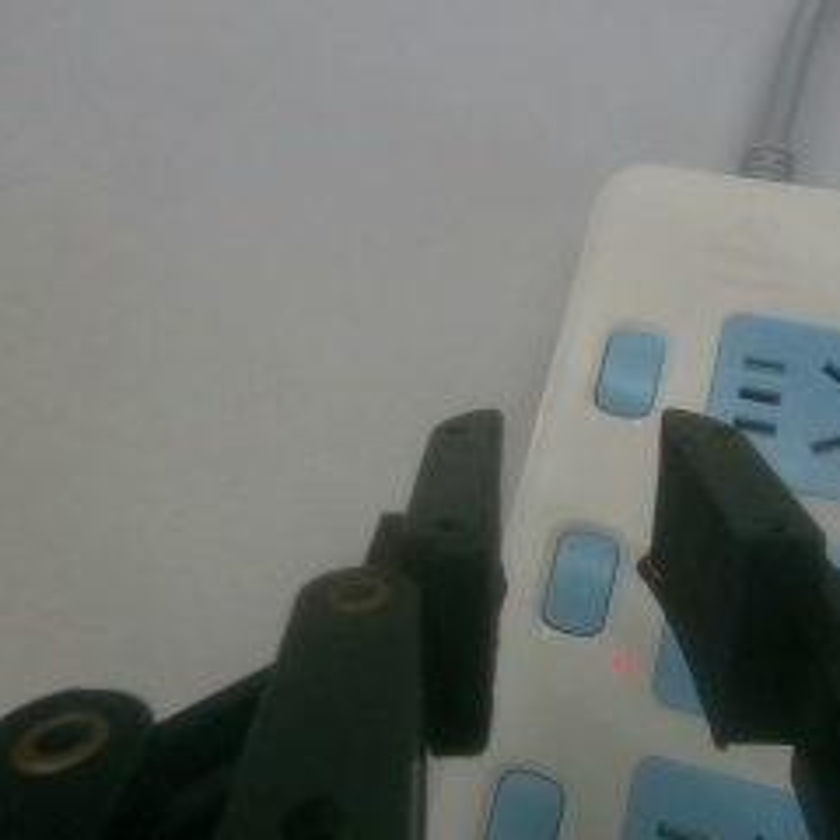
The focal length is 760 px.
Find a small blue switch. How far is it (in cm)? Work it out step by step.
Pixel: (579, 582)
Edge pixels: (569, 631), (592, 528)
Span in pixels = √((592 − 569)² + (631 − 528)²) = 106 px
Physical span ≈ 1.9 cm
Distance = focal length × physical span / span in pixels = 760 × 1.9 / 106 = 13.6 cm
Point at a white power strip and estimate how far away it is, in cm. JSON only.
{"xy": [750, 278], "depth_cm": 15.6}
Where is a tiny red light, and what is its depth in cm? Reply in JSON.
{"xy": [621, 666], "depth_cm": 13.3}
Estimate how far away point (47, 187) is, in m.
0.221
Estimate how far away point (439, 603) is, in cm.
7.3
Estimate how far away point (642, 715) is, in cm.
13.0
